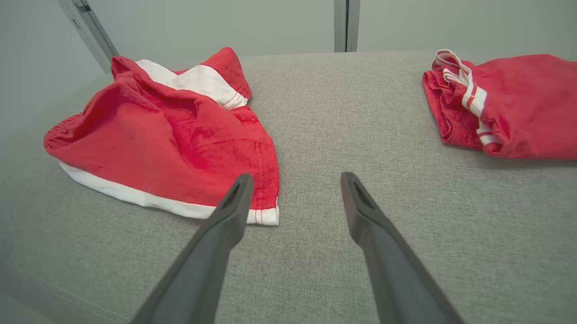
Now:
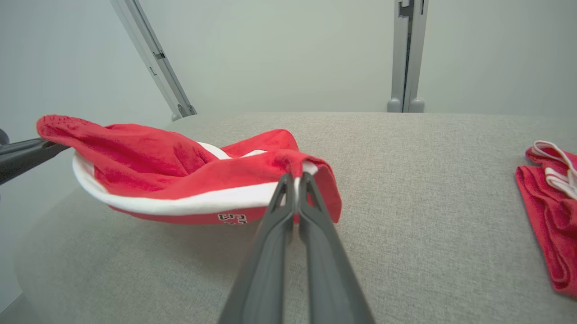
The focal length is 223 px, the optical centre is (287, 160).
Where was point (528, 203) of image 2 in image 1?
[429, 95]
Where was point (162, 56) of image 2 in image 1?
[87, 8]
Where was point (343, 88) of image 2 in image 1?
[289, 43]
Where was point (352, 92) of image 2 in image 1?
[298, 47]
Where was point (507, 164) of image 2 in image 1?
[417, 75]
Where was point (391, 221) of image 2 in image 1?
[323, 117]
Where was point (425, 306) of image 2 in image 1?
[347, 165]
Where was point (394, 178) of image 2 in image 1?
[328, 90]
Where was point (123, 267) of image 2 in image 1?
[63, 191]
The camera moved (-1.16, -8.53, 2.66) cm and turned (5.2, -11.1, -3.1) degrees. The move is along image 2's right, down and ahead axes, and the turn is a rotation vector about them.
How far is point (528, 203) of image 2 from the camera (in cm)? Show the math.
In image 1: (429, 95)
Lens distortion: too large to triangulate
Estimated depth: about 20.0 cm
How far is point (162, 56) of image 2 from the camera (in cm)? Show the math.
In image 1: (87, 8)
Lens distortion: too large to triangulate
Estimated depth: about 101.6 cm
